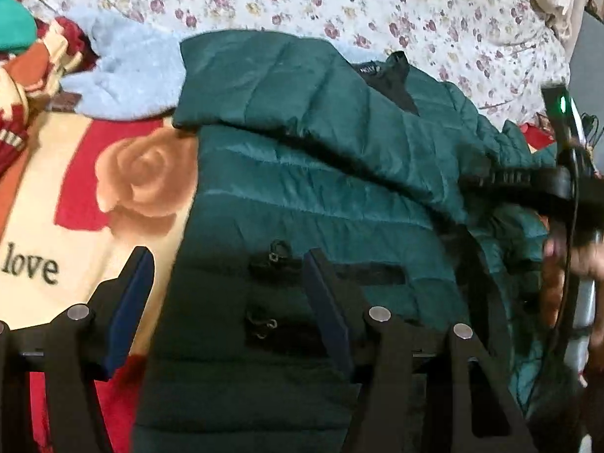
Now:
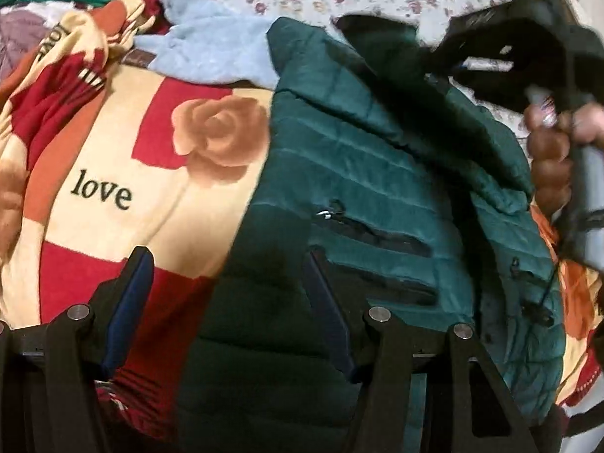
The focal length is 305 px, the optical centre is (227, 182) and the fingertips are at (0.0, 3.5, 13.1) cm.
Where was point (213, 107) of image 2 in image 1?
[140, 147]
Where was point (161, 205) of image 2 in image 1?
[88, 274]
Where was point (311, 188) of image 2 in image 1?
[249, 229]
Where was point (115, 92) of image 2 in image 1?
[41, 147]
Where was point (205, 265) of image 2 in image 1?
[137, 340]
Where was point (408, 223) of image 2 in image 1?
[375, 247]
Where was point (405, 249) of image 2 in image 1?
[373, 280]
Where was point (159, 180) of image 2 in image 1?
[84, 245]
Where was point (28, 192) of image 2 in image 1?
out of view
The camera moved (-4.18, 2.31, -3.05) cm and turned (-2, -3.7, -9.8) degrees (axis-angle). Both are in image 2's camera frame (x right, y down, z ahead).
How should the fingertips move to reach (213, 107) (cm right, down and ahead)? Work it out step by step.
Same point in image 1: (140, 147)
Lens distortion: small
With the camera's turn undone = (140, 147) rotated by (2, 3.7, 9.8) degrees = (168, 124)
Parallax in x = 168 - 213 = -45 px
Pixels from centre = 168 - 227 = -59 px
Depth = (focal length × move right - pixels from centre × move ahead) / parallax = (305 × (-4.18) - (-59) × (-3.05)) / (-45) = (-1274.9 - 179.95) / (-45) = -1454.85 / (-45) = 32.3 cm
Right of the camera ≈ -1.5 cm
Down from the camera ≈ -8.1 cm
From the fingertips = (right, down, depth) - fingertips = (-1.5, -8.1, 32.3) - (0.0, 3.5, 13.1) = (-1.5, -11.6, 19.2) cm
Is that point where the fingertips would close? no
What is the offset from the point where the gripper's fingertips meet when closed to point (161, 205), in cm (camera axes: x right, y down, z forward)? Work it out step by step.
Same point in image 1: (88, 274)
Lens distortion: too large to triangulate
Estimated depth ≈ 22.0 cm
Right of the camera = (x - centre x) × depth / focal length = (161 - 227) × 22.0 / 305 = -4.8 cm
Down from the camera = (y - centre y) × depth / focal length = (205 - 182) × 22.0 / 305 = 1.7 cm
From the fingertips = (right, down, depth) - fingertips = (-4.8, 1.7, 22.0) - (0.0, 3.5, 13.1) = (-4.8, -1.8, 8.9) cm
Is that point where the fingertips would close? no
